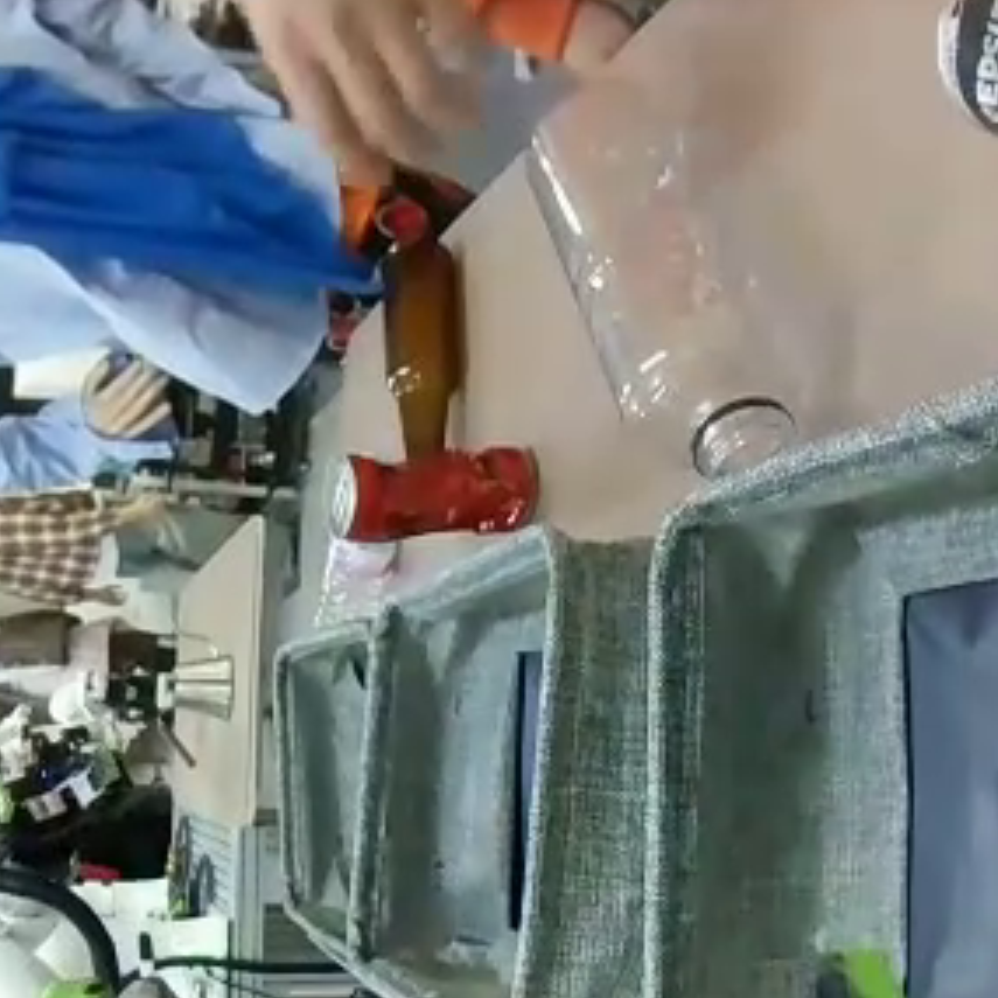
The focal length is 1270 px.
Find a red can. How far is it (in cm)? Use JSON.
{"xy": [449, 491], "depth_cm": 75.6}
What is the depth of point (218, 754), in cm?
253.1
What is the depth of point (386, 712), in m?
0.745
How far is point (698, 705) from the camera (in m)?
0.417
